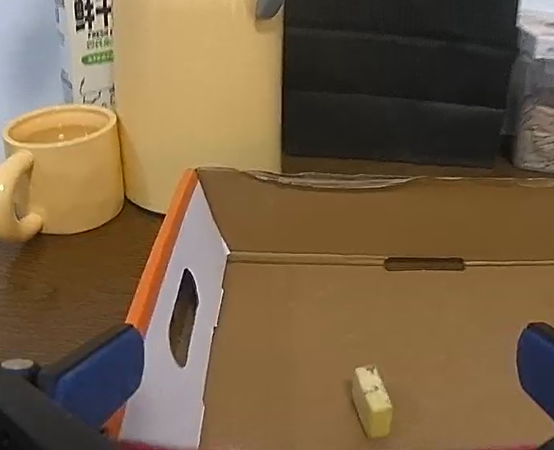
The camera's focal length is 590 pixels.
In this picture, how far from the camera is the surface at column 472, row 307? I need it in cm. Number only.
37.1
Give the 3D distance separating the surface at column 40, row 28 and the surface at column 74, row 49. I need it in cm. Number only.
23.2
How far away from the viewer does the surface at column 261, row 403 sit? I need it in cm. Number only.
30.1
What's the depth to the surface at column 128, row 91? I need it in cm. Number only.
44.1
